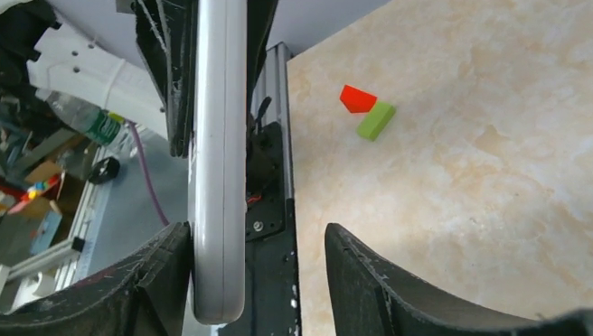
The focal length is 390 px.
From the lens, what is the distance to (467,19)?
20.88 inches

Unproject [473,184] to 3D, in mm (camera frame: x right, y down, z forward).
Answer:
(179, 17, 411)

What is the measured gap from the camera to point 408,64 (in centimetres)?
54.8

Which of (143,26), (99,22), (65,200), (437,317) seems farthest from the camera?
(65,200)

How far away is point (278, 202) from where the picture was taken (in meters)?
0.535

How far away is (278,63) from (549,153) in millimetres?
469

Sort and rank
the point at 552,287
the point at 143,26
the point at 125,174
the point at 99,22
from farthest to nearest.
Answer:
the point at 125,174, the point at 99,22, the point at 552,287, the point at 143,26

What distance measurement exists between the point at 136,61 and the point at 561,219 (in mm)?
738

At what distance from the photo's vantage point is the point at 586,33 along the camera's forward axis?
43.0 centimetres

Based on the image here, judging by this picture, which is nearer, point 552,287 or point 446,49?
point 552,287

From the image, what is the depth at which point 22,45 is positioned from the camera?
1.198ft

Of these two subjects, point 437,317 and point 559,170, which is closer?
point 437,317

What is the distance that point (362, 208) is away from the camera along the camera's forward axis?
1.534 feet

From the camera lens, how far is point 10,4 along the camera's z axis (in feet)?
1.097

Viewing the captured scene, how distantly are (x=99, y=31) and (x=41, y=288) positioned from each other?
53.4 cm

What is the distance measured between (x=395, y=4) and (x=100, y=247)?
2.268ft

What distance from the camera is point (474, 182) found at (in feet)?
1.350

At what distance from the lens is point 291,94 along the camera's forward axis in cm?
66.2

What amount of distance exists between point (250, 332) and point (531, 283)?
0.292 m

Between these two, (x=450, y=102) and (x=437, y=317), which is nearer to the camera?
(x=437, y=317)

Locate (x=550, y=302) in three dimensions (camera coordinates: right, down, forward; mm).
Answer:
(203, 108, 325)

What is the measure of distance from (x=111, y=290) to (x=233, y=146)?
6.1cm

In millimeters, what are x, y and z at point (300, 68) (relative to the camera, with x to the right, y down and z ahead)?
(5, -173, 685)
